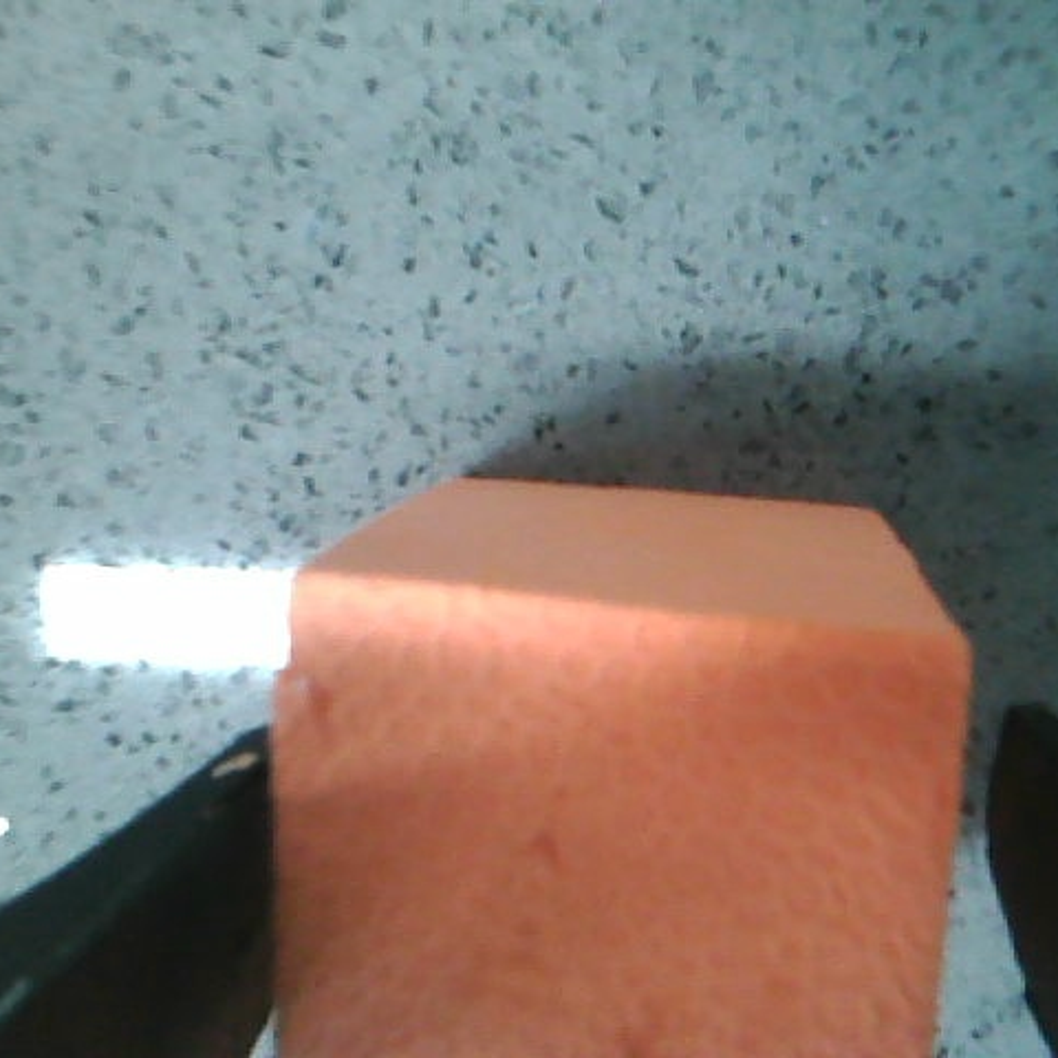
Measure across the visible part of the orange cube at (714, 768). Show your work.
True size ≈ 6.0 cm
Opposite edges: (274, 768), (964, 768)
Size in the image = 964 - 274 = 690 px
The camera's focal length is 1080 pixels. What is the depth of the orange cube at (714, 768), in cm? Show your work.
Distance from the camera = focal length * true size / size in the image = 1080 * 6.0 / 690 = 9.4 cm
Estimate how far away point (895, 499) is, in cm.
15.2
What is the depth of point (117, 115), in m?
0.153
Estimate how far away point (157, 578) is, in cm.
16.2
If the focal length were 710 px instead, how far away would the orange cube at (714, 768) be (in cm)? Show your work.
Distance from the camera = focal length * true size / size in the image = 710 * 6.0 / 690 = 6.2 cm
